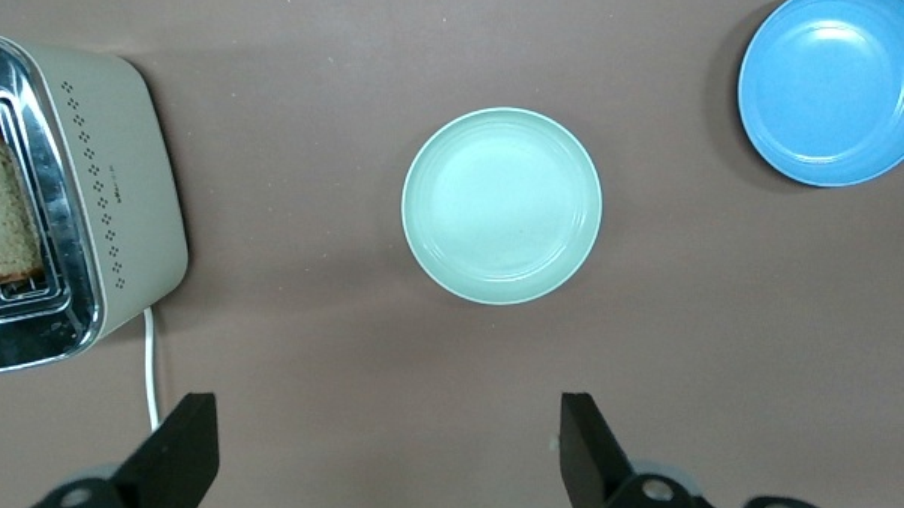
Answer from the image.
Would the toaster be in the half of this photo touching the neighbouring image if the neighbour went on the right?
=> No.
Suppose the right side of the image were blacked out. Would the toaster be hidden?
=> No.
